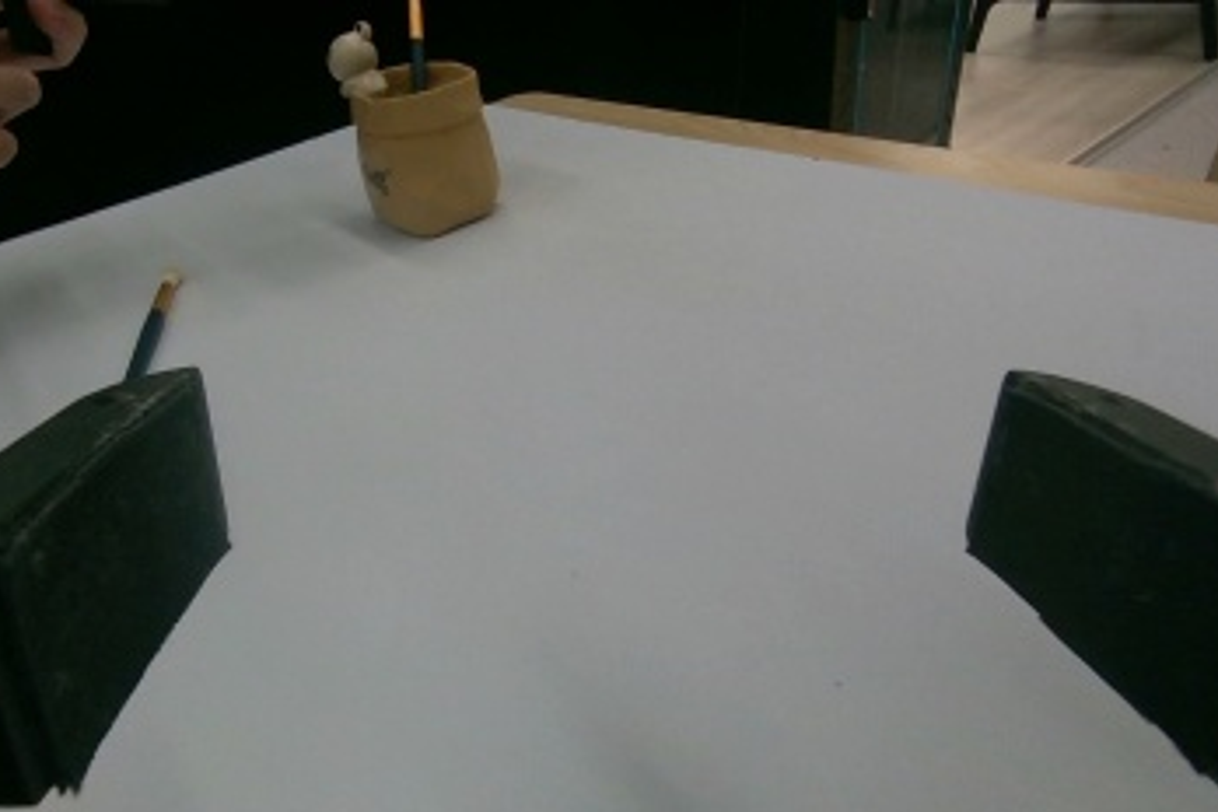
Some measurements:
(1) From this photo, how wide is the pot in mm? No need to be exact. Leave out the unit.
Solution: 71
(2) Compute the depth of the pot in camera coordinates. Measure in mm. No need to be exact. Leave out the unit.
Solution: 397
